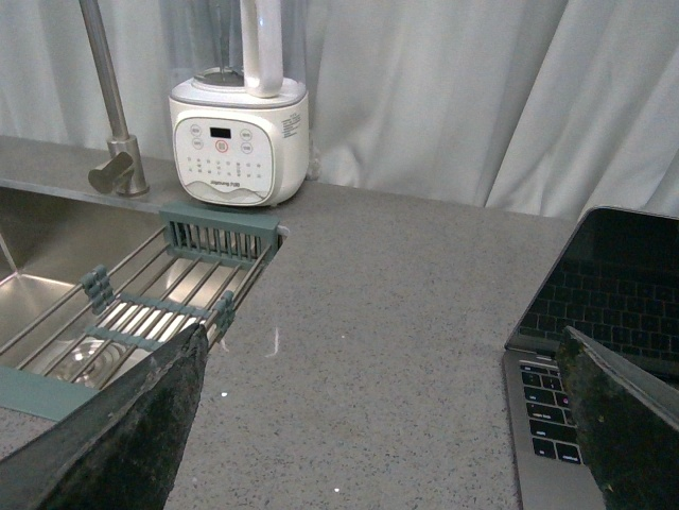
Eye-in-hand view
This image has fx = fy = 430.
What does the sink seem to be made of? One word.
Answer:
Metal
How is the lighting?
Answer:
Soft, even and slightly dim
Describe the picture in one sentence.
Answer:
A speckled grey countertop holds an open laptop on the right and a white kitchen appliance at the back, next to a sink with a rack over it on the left, with two dark gripper fingers in the foreground.
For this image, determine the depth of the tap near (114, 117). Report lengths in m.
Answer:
That's 0.642 meters.
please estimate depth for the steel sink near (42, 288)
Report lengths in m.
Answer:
It's 0.759 meters away.
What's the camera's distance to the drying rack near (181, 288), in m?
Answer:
Approximately 0.632 meters.
